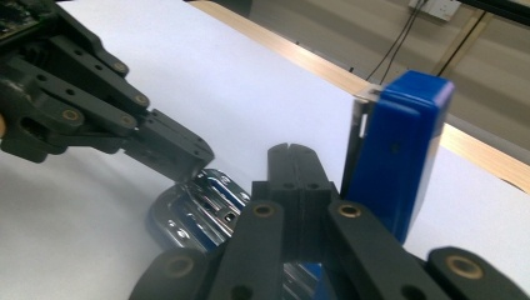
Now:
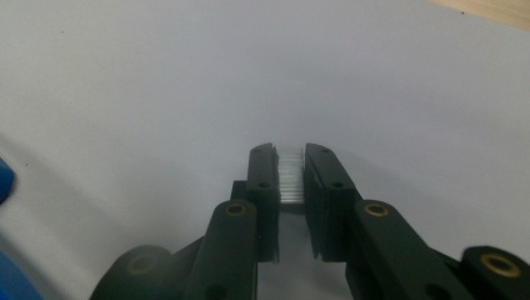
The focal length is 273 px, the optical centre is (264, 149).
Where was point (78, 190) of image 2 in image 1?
out of view
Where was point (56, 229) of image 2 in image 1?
out of view
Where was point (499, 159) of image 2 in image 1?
out of view
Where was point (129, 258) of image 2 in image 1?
on the gripper
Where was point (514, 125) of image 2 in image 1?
out of view
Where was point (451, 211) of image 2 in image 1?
out of view
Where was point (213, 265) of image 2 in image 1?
on the gripper
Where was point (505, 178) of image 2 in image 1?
out of view
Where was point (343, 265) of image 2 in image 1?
on the gripper
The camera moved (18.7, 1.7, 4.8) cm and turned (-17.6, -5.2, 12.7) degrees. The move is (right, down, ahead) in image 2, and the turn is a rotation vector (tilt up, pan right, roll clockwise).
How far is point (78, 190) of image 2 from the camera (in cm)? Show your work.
In image 1: out of view, so can't triangulate
Depth ~ 11.2 cm
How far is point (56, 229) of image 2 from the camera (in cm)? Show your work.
In image 1: out of view, so can't triangulate
Depth ~ 10.5 cm
